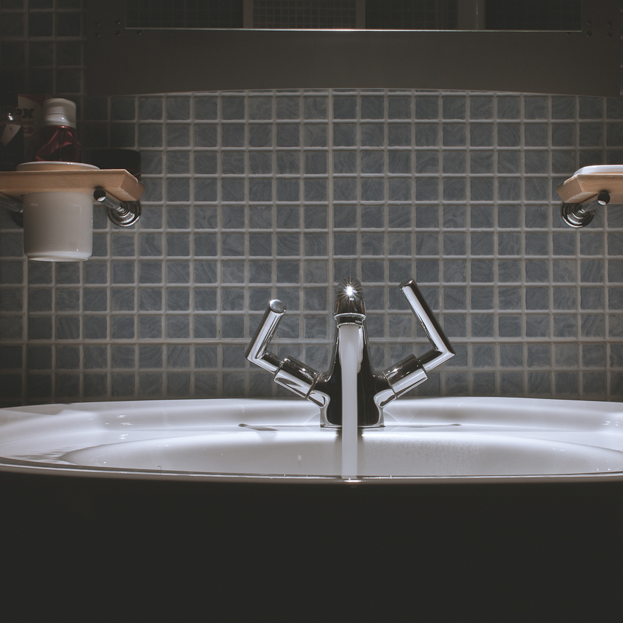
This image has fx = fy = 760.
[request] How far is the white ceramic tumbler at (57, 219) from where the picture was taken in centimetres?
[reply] 72 cm
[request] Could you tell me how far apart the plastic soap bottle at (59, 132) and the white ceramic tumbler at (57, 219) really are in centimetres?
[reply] 9 cm
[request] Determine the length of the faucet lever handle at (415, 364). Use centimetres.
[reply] 11 cm
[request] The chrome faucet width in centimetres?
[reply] 19 cm
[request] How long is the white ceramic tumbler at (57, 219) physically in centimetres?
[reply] 9 cm
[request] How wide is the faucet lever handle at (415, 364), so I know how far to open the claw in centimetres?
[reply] 6 cm
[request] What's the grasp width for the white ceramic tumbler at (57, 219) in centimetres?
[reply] 6 cm
